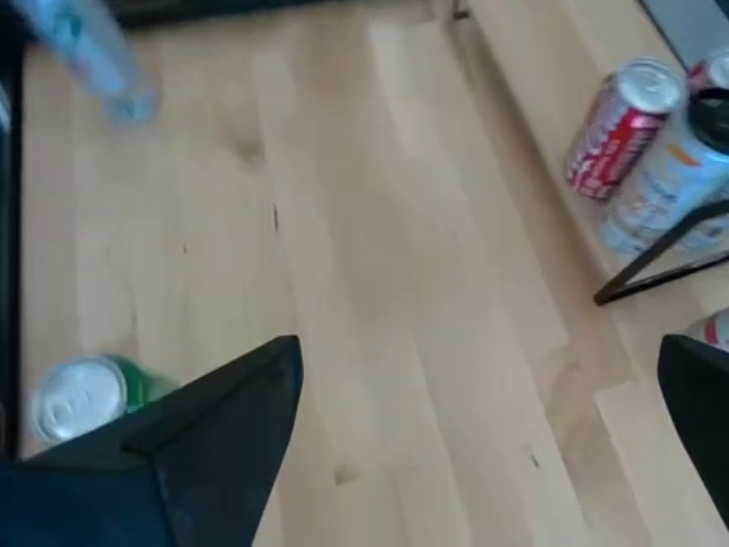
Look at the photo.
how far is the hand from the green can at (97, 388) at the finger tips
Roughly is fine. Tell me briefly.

Measured from the fingertips, the green can at (97, 388) is 12 in away.

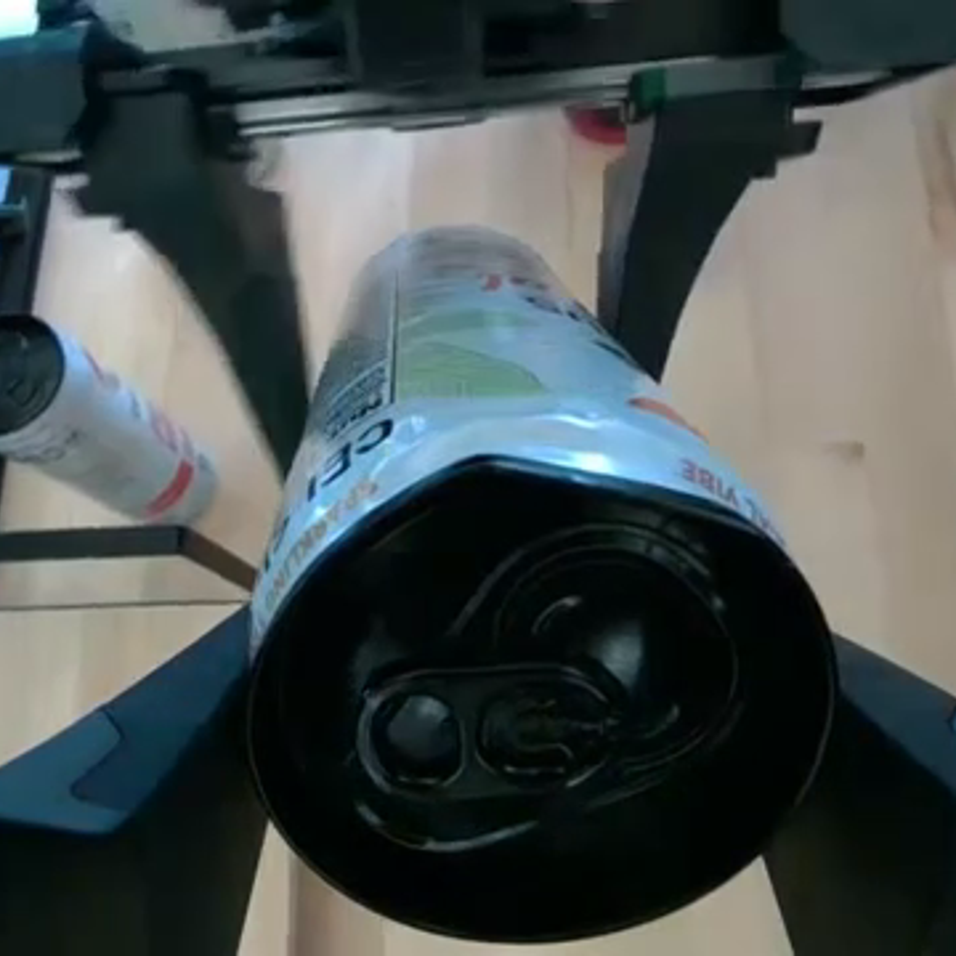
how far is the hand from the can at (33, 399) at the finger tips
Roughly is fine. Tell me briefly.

Measured from the fingertips, the can at (33, 399) is 11 in away.

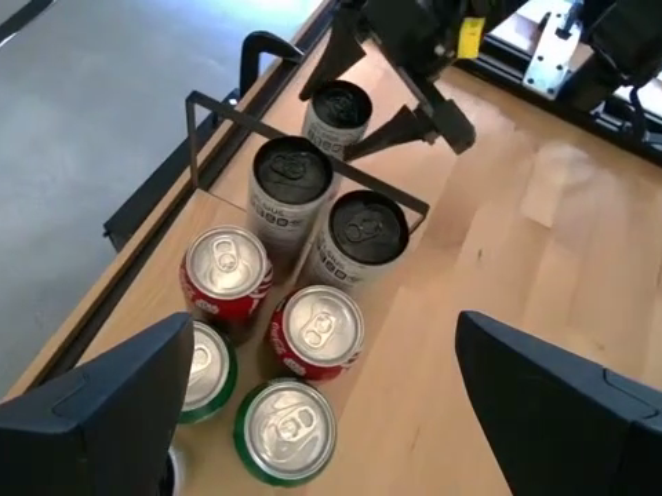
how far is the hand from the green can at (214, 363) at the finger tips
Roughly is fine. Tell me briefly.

Measured from the fingertips, the green can at (214, 363) is 7 in away.

